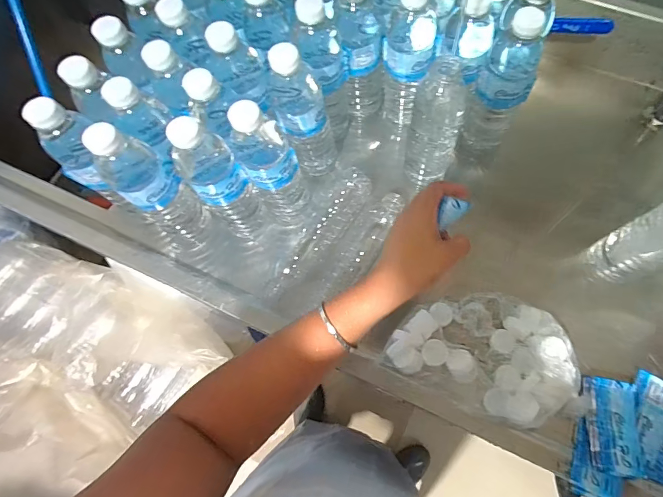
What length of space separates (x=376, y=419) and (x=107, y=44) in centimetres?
119.2

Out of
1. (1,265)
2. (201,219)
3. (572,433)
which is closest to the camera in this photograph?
(572,433)

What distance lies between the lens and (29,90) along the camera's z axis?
42.18 inches

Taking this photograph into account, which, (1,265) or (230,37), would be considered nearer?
(230,37)

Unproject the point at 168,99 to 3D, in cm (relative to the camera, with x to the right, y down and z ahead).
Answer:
(-18.7, -17.4, 45.8)

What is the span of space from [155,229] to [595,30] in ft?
2.126

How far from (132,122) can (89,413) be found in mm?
844

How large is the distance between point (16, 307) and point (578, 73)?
4.143ft

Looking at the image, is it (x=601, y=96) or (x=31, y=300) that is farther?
(x=31, y=300)

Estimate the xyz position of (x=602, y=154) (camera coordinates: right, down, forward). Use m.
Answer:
(0.527, -0.183, 0.685)

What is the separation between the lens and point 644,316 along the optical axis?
17.82 inches

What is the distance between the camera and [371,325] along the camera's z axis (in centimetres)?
33.3

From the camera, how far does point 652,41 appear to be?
50.9cm

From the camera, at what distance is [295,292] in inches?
20.30

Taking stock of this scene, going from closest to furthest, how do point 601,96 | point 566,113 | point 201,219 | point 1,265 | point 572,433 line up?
point 572,433, point 201,219, point 601,96, point 566,113, point 1,265

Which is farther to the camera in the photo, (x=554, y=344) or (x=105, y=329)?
(x=105, y=329)

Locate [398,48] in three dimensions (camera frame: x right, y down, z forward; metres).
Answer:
(0.084, -0.247, 0.459)

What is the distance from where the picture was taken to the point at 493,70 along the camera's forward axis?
0.437 meters

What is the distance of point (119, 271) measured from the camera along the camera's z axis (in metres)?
0.920

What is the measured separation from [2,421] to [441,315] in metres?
0.955

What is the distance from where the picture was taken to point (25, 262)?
922 millimetres

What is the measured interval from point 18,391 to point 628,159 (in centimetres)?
135.3

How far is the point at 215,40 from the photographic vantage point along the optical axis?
0.418 meters
